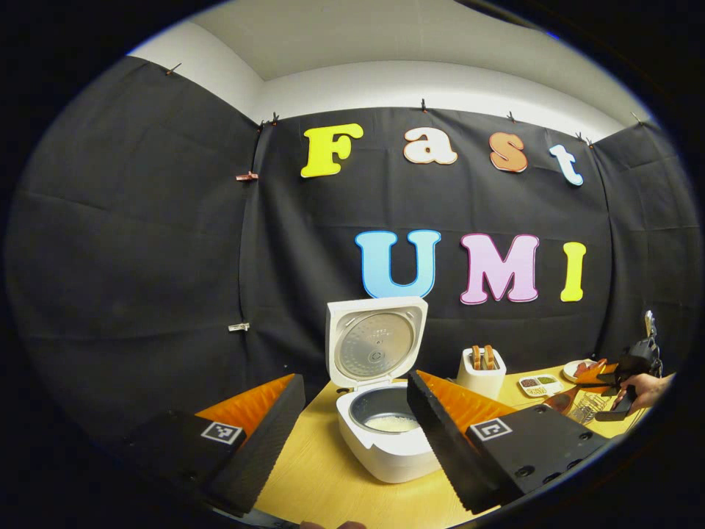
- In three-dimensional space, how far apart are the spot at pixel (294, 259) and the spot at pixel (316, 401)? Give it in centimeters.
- Roughly 63 centimeters
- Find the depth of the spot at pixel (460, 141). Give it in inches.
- Roughly 34 inches
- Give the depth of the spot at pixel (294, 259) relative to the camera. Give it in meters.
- Roughly 0.96 meters
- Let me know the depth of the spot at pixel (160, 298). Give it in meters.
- Roughly 0.55 meters
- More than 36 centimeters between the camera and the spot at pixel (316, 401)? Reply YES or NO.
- YES
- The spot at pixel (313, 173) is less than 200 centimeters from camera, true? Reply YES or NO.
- YES
